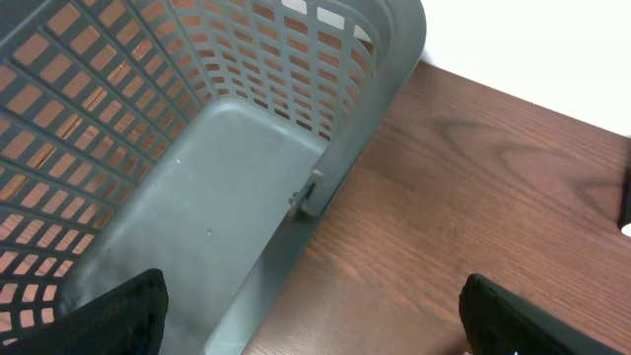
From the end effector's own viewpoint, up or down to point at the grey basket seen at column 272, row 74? up
